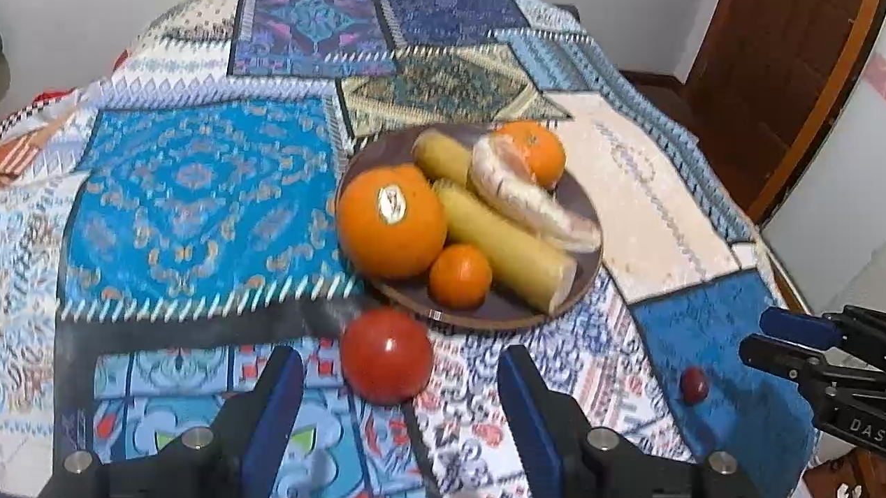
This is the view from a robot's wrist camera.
Input: If columns are counted from the image's left edge, is the tomato located at (386, 363)'s column number minus the peeled citrus segment's negative or positive?
Output: negative
Input: If the photo were cut vertically halfway between the peeled citrus segment and the tomato located at (386, 363), would the tomato located at (386, 363) be on the right or left piece?
Output: left
